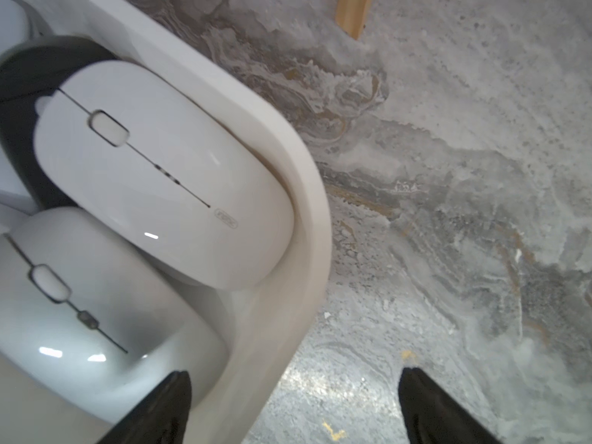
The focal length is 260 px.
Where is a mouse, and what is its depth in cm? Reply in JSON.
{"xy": [133, 151], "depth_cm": 9.8}
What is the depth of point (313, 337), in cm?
14.8
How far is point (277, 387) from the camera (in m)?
0.151
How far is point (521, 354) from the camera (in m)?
0.145
